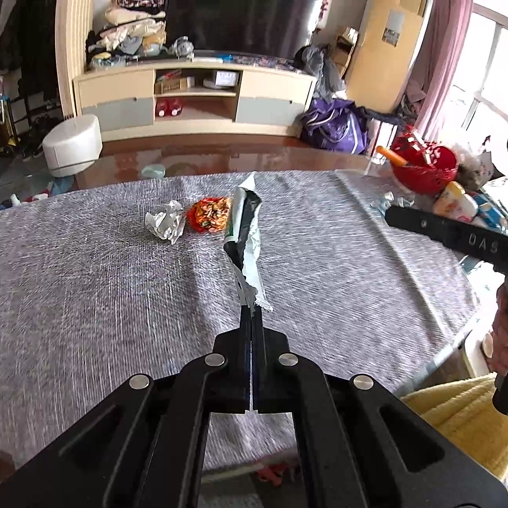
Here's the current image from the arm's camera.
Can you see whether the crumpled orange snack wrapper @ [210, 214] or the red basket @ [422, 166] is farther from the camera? red basket
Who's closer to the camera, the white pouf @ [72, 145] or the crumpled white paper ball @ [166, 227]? crumpled white paper ball
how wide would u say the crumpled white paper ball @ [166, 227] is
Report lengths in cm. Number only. 4.7
